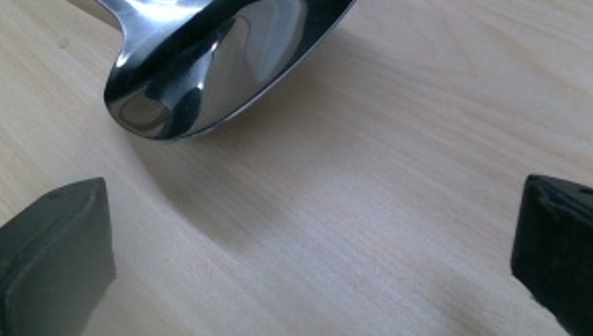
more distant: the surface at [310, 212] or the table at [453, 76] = table at [453, 76]
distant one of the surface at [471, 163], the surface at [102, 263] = surface at [471, 163]
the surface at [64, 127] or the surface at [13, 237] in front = surface at [13, 237]
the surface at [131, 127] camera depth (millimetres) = 154
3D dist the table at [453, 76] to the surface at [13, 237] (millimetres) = 144
